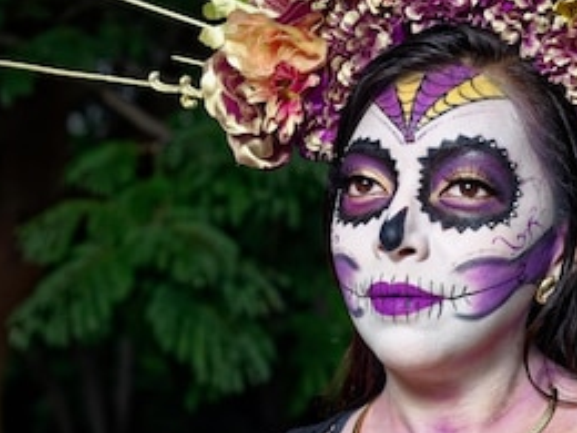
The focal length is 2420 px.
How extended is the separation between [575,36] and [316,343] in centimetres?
445

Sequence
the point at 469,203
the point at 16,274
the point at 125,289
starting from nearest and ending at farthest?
the point at 469,203 → the point at 125,289 → the point at 16,274

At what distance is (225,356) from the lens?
7.01m

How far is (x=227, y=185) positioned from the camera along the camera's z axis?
6991mm

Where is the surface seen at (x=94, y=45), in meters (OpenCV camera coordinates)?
(-0.63, -0.55, 7.83)

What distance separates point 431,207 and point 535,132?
7.2 inches

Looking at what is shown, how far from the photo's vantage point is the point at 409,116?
3.35 metres

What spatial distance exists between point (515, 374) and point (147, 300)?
3908mm

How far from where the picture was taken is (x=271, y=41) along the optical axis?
3.46 meters

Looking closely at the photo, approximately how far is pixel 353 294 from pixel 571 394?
34 centimetres

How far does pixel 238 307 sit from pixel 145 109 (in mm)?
1799

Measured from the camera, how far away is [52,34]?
25.6 ft

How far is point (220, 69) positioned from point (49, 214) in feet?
12.7

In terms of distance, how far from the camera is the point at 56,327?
703 cm

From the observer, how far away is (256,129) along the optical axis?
140 inches

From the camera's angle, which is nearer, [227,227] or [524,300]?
[524,300]

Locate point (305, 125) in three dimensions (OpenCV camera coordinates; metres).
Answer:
(0.02, -0.13, 3.56)

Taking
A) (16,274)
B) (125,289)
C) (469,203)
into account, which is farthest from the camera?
(16,274)

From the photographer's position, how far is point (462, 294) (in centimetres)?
326

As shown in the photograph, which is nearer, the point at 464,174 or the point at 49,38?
the point at 464,174

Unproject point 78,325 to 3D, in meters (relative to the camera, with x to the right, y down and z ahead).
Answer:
(-0.60, 0.31, 6.95)

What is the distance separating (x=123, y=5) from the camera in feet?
27.4

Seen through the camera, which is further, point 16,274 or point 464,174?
point 16,274
